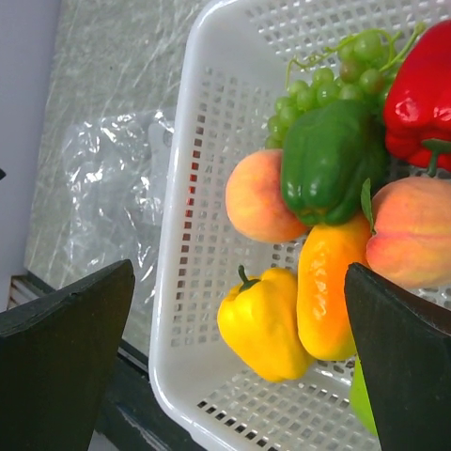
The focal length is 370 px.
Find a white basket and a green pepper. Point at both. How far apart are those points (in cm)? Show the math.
White basket: at (243, 41), depth ≈ 31.7 cm
Green pepper: at (334, 149), depth ≈ 24.3 cm
Difference across the image ≈ 12.4 cm
Depth difference = 31.7 - 24.3 = 7.4 cm
Straight-line distance = √(difference across the image² + depth difference²) = √(12.4² + 7.4²) = 14.4 cm
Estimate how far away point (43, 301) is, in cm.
10.0
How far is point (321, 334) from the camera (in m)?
0.269
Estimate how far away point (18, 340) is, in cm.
7.7
